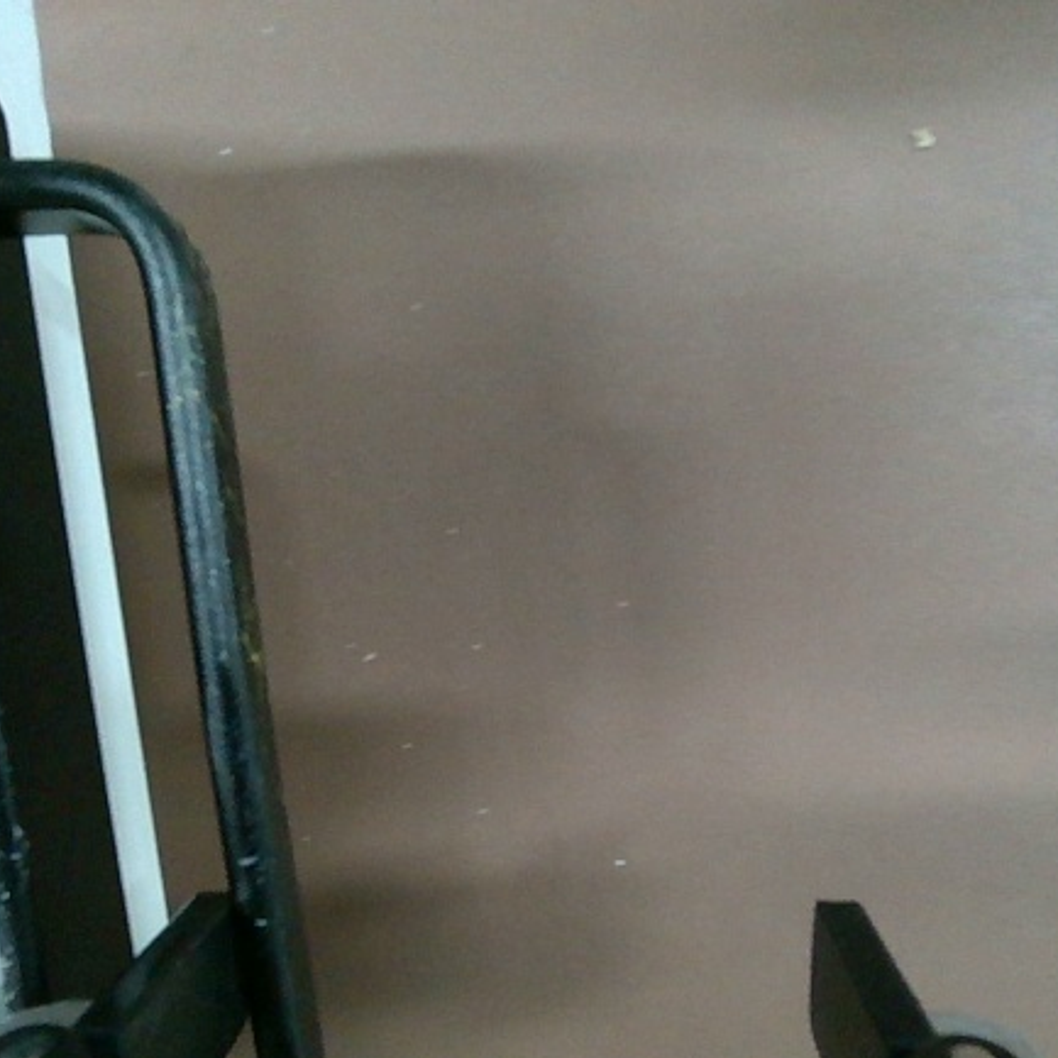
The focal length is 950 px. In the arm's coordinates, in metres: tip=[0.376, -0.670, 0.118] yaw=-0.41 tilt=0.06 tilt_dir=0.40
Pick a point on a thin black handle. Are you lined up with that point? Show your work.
Thin black handle: at (40, 194)
Going straight down, the gripper lands at: (544, 781)
Error right in the picture ≈ -0.068 m
Error up in the picture ≈ 0.123 m
Picture right, in the arm's axes = (cos(yaw), sin(yaw)) = (cos(-0.41), sin(-0.41)) = (0.917, -0.399)
Picture up, in the arm's axes = (-sin(yaw), cos(yaw)) = (0.399, 0.917)
Move = error right * picture right + error up * picture up = -0.068 * (0.917, -0.399) + 0.123 * (0.399, 0.917) = (-0.013, 0.140) m
Goal = tip + move = (0.376, -0.670) + (-0.013, 0.140) = (0.363, -0.530) m
Distance to move = sqrt((-0.013)^2 + 0.140^2) = 0.141 m
Lined up (within 0.02 m)? 0.141 >= 0.02, so no
